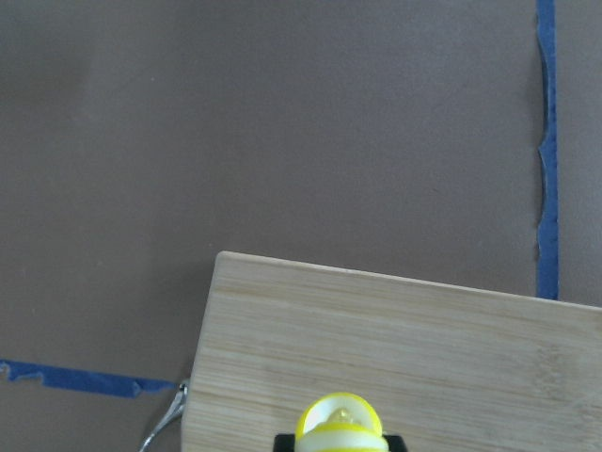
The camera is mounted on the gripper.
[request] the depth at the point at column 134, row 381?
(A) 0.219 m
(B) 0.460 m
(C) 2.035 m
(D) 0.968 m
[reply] (A)
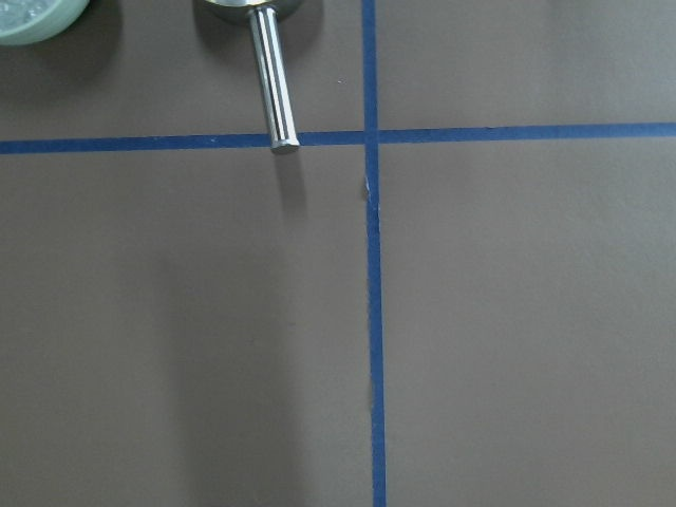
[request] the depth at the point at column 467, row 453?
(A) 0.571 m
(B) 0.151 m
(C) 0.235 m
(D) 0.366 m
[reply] (D)
